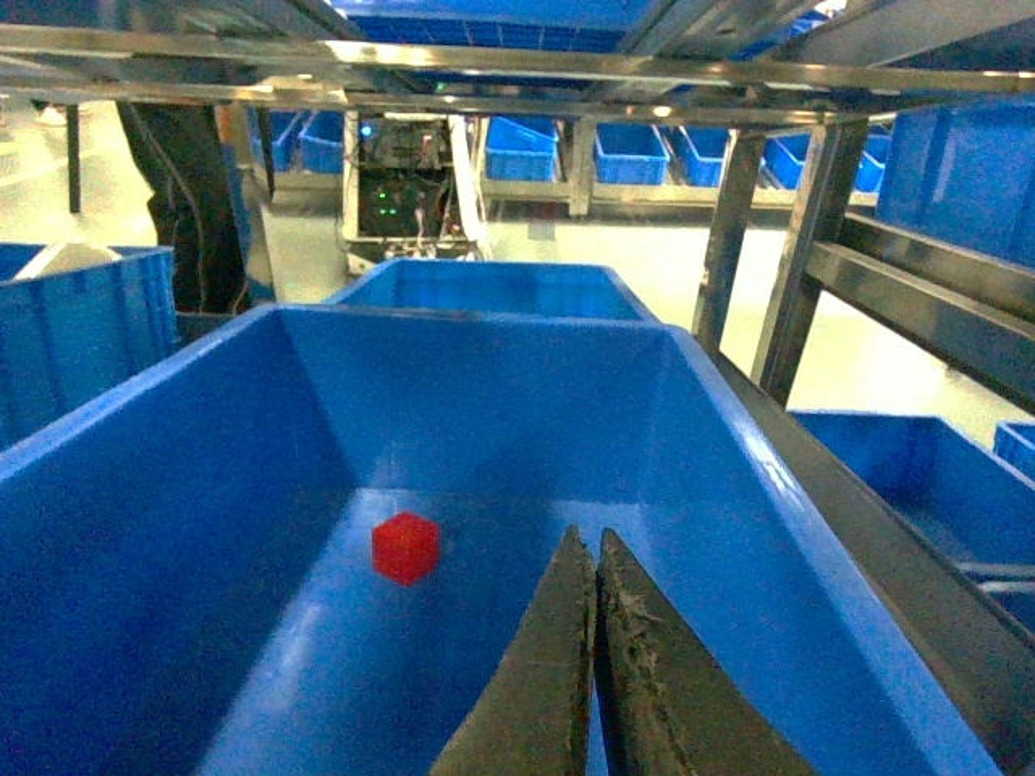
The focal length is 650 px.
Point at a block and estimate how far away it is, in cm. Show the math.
Position in the image: (403, 547)
Edges: (405, 513), (405, 586)
Span in the image = 586 − 513 = 73 px
Physical span ≈ 5.3 cm
Depth = focal length × physical span / span in the image = 650 × 5.3 / 73 = 47.2 cm
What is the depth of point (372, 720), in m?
0.370
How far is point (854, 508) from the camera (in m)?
0.549
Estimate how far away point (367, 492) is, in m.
0.590
